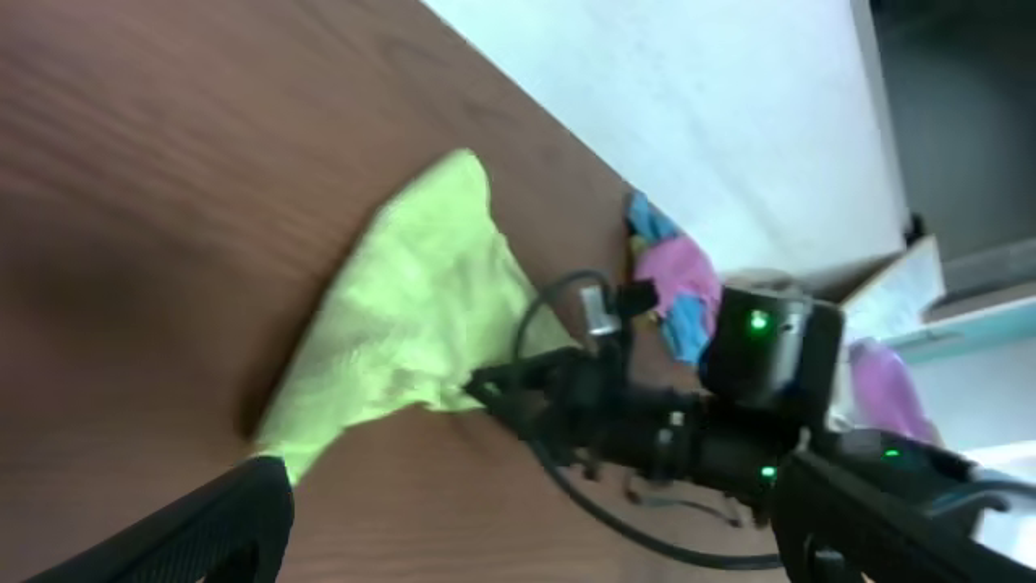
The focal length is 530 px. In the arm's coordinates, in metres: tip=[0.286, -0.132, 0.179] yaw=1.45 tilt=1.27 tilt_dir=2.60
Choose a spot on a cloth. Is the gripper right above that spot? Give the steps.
Cloth: at (411, 308)
Going straight down, the gripper lands at: (99, 559)
Error right in the picture ~ 0.103 m
Error up in the picture ~ 0.154 m
Picture right, in the arm's axes = (cos(yaw), sin(yaw)) = (cos(1.45), sin(1.45)) = (0.121, 0.993)
Picture up, in the arm's axes = (-sin(yaw), cos(yaw)) = (-0.993, 0.121)
Move = error right * picture right + error up * picture up = 0.103 * (0.121, 0.993) + 0.154 * (-0.993, 0.121) = (-0.140, 0.121) m
Goal = tip + move = (0.286, -0.132) + (-0.140, 0.121) = (0.146, -0.011) m
Distance to move = sqrt((-0.140)**2 + 0.121**2) = 0.185 m
Lined up (within 0.02 m)? 0.185 >= 0.02, so no
